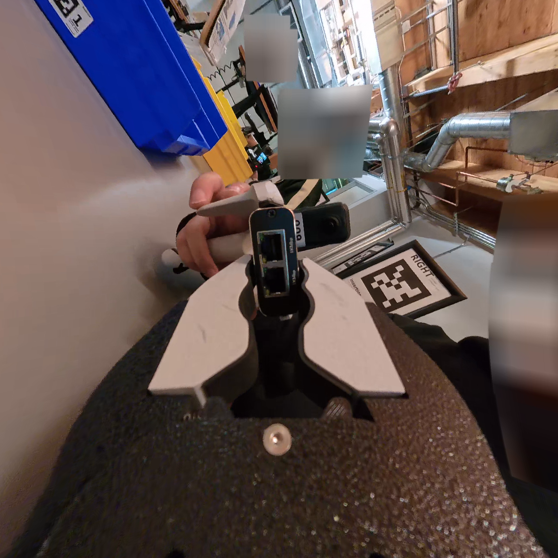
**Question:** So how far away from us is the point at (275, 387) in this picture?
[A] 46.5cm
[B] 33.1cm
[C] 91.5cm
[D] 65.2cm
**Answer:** [B] 33.1cm

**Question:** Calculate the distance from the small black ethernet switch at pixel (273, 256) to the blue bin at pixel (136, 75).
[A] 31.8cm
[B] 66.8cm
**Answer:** [A] 31.8cm

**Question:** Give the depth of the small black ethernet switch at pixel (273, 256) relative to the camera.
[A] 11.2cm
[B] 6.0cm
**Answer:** [A] 11.2cm

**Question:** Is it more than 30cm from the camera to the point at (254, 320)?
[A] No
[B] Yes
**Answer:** [B] Yes

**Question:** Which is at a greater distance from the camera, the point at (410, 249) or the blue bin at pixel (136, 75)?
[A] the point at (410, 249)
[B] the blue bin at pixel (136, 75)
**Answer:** [A] the point at (410, 249)

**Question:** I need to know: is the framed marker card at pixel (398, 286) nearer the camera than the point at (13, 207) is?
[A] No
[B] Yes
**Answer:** [A] No

